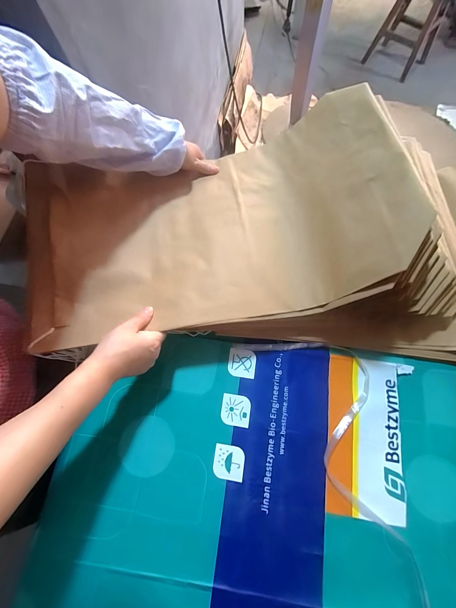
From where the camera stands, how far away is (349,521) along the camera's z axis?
381mm

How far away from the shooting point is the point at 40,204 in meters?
0.420

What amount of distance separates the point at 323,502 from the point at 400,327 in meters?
0.318

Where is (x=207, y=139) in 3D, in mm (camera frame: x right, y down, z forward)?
(-87, -700, 1042)

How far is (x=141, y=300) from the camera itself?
15.91 inches

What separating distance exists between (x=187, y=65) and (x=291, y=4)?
201.3 centimetres

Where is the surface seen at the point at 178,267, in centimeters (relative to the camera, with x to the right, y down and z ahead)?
(-8.5, -6.3, 42.4)

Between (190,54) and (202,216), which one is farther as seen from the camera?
(190,54)

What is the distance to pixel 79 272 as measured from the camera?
416 millimetres

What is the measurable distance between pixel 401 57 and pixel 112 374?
8.316ft

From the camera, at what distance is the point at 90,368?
11.94 inches

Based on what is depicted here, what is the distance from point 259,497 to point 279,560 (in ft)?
0.281

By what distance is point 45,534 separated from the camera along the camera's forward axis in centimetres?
38.5

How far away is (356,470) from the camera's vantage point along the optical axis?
1.306ft

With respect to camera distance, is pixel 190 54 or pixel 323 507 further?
pixel 190 54

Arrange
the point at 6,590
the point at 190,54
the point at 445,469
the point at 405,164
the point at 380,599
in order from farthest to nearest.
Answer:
the point at 6,590 → the point at 190,54 → the point at 445,469 → the point at 380,599 → the point at 405,164

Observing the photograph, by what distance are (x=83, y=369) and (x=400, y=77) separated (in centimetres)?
253.1

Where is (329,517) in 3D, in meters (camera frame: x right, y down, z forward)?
(0.159, 0.334, 0.383)

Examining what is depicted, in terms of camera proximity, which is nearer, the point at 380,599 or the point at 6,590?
the point at 380,599

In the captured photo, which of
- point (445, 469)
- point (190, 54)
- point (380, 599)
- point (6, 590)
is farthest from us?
point (6, 590)

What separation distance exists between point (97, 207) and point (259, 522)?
59.4 centimetres

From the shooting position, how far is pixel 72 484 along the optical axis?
401 millimetres

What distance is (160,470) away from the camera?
407 mm
